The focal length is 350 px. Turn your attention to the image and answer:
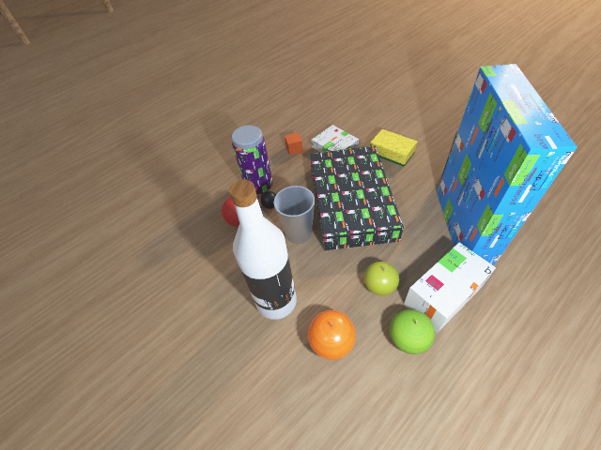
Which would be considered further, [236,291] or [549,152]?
[236,291]

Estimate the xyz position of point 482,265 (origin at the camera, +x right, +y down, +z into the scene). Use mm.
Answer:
(304, 68, 580)

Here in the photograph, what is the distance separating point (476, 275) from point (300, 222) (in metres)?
0.31

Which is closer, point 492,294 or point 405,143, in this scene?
point 492,294

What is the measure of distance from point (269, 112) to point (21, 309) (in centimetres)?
74.8

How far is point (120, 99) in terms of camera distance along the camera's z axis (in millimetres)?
1118

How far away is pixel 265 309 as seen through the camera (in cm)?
59.4

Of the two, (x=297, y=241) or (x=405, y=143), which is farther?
(x=405, y=143)

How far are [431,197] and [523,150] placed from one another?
332 mm

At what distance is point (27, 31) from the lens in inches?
60.09

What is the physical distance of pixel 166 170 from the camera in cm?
89.2

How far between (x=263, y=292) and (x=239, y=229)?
128 mm

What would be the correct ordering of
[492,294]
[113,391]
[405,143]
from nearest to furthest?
[113,391] < [492,294] < [405,143]

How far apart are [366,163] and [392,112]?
27.6 centimetres

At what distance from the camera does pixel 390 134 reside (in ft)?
2.79

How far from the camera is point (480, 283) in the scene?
561 millimetres

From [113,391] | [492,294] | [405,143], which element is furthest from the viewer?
[405,143]

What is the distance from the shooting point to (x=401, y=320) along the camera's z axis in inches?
21.39

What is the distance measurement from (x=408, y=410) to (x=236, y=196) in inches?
16.05

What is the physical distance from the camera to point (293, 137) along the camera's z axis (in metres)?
0.88

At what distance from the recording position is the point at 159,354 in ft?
1.97

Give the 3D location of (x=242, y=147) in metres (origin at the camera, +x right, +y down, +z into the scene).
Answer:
(-0.117, -0.157, 0.702)

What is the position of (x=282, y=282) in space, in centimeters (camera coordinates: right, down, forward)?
(-2.8, 8.9, 53.4)
